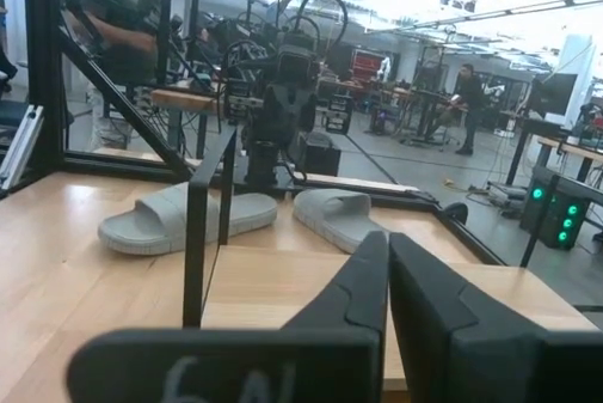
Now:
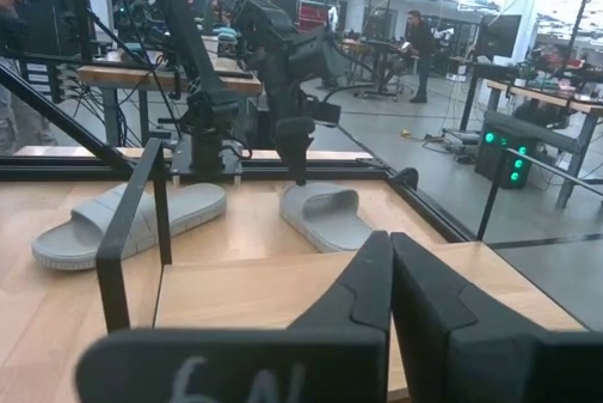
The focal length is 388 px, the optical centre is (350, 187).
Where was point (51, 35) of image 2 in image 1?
[134, 61]
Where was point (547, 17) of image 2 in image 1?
[602, 80]
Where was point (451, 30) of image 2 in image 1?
[502, 87]
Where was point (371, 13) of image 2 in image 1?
[423, 66]
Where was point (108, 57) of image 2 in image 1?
[178, 84]
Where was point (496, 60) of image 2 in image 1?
[548, 117]
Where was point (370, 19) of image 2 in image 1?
[422, 71]
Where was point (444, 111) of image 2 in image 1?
[491, 165]
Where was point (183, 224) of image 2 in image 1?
[235, 227]
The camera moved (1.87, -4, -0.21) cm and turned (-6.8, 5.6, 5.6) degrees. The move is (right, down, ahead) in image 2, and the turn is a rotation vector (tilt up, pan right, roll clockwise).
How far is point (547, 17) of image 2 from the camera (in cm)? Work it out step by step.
In image 1: (602, 80)
Lens distortion: small
With the camera's turn undone = (602, 80) rotated by (6.8, -5.6, -5.6) degrees = (547, 14)
Parallax in y = 14 − 17 = -3 px, too small to triangulate
Estimated depth ≈ 355.3 cm
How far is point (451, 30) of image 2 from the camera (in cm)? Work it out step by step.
In image 1: (502, 87)
Lens distortion: small
With the camera's turn undone = (502, 87) rotated by (6.8, -5.6, -5.6) degrees = (452, 27)
Parallax in y = 27 − 30 = -3 px, too small to triangulate
Estimated depth ≈ 420.0 cm
